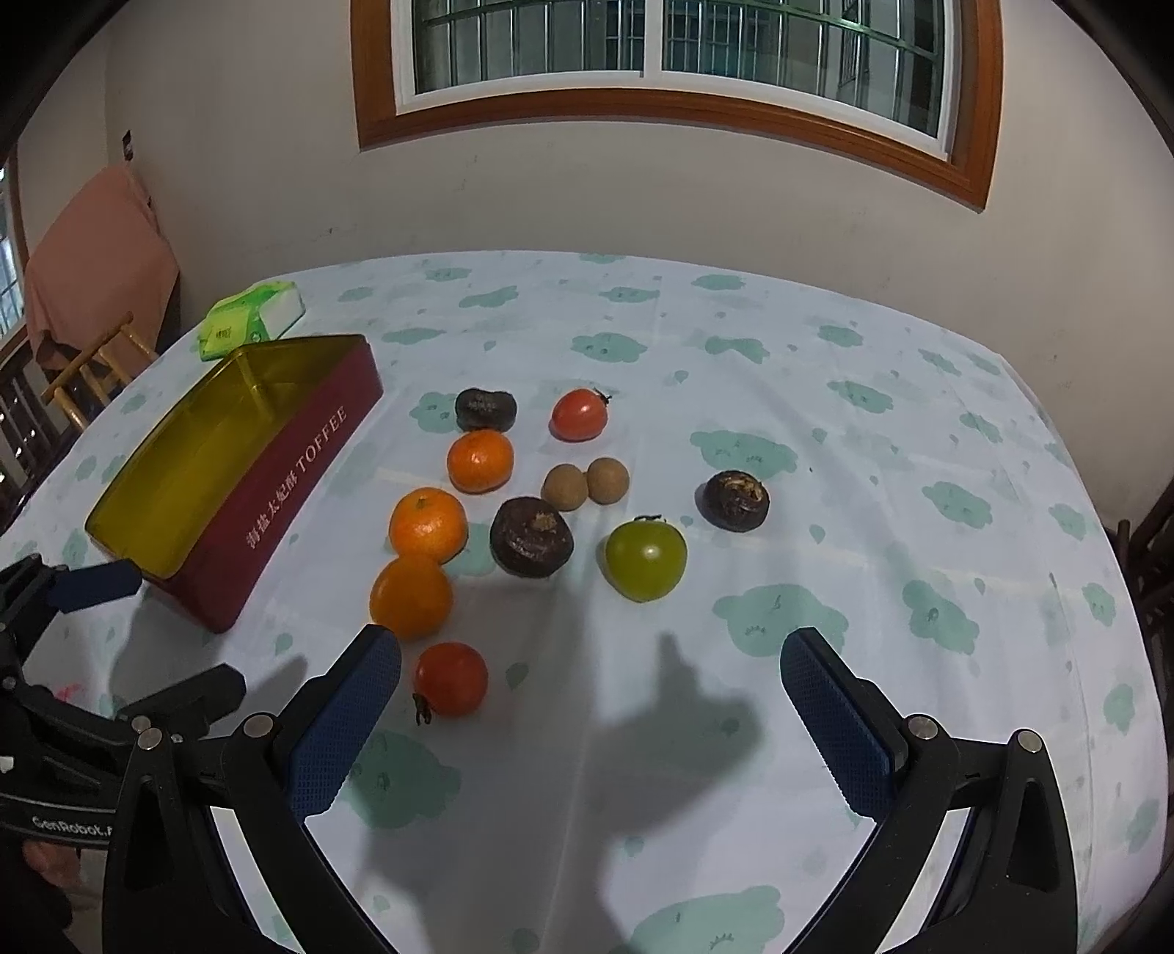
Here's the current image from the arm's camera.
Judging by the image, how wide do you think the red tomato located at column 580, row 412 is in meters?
0.03
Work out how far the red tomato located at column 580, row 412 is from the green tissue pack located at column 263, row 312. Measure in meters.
0.43
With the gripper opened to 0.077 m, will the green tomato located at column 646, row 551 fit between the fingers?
Yep.
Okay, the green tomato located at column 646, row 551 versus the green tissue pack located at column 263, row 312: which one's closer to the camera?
green tomato
